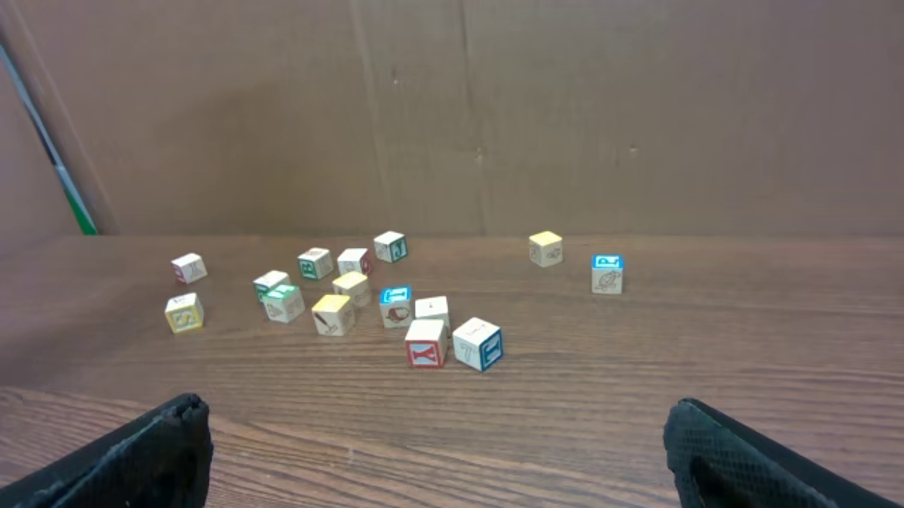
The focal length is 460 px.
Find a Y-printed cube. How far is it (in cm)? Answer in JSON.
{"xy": [478, 333], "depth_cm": 38.8}
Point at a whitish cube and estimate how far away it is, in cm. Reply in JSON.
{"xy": [184, 305], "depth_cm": 50.5}
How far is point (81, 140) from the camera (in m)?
0.874
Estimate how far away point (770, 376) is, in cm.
34.1
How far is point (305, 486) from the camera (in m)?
0.307
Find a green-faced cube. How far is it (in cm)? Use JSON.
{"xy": [390, 246], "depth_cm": 59.8}
